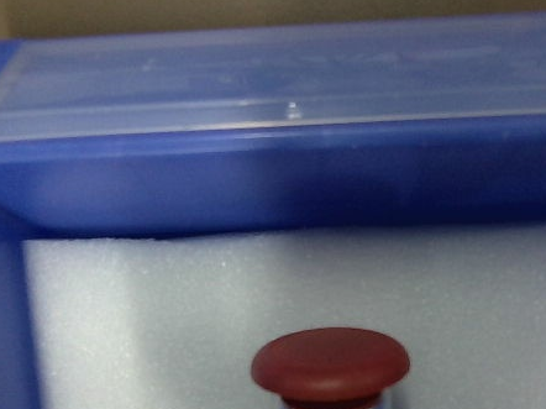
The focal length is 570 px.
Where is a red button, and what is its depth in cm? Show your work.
Position in the image: (330, 368)
Endpoints: (252, 370), (407, 370)
Apparent span = 407 - 252 = 155 px
Real span ≈ 3.8 cm
Distance = focal length × real span / apparent span = 570 × 3.8 / 155 = 14.0 cm
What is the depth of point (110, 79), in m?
0.132
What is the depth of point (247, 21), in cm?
18.4
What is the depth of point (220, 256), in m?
0.164
